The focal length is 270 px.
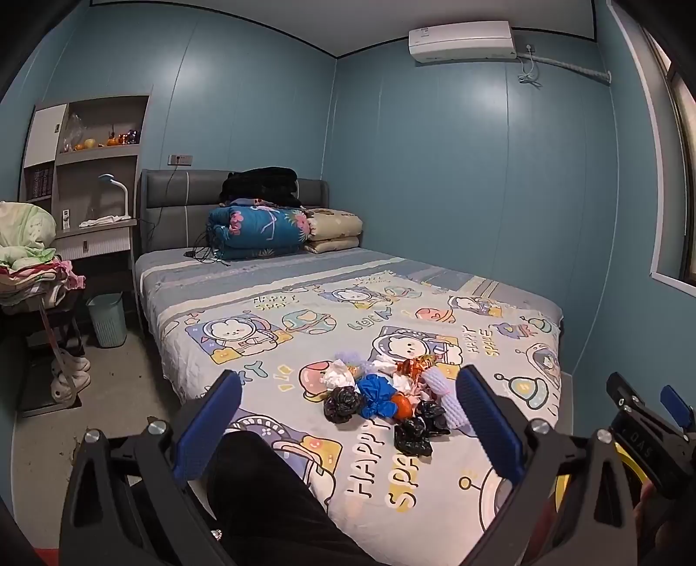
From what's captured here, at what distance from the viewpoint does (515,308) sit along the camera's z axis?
3.724 feet

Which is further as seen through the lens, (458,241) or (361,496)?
(458,241)

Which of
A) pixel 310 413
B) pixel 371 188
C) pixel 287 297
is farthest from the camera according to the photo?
pixel 371 188

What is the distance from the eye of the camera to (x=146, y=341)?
1.29m

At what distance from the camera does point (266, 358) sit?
62.8 cm

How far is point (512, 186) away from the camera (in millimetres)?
1480

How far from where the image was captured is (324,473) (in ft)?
1.09

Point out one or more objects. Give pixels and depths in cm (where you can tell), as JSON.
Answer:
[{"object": "cartoon-print bed sheet", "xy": [244, 344], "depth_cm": 67.5}, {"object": "mint wastebasket", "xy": [107, 320]}]

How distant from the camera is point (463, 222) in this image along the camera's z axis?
1790 mm

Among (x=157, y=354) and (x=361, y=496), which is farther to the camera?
(x=157, y=354)

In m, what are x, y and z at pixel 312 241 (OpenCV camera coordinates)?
(-0.278, -0.420, 2.026)

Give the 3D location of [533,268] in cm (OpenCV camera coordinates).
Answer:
(125.9, -18.4, 149.7)

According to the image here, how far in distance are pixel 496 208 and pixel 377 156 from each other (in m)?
1.15

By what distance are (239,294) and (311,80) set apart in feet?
8.18

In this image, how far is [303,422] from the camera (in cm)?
43.9

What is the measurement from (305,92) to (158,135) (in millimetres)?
1538

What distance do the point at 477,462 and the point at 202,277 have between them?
1.34 meters

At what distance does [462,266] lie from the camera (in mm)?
1865
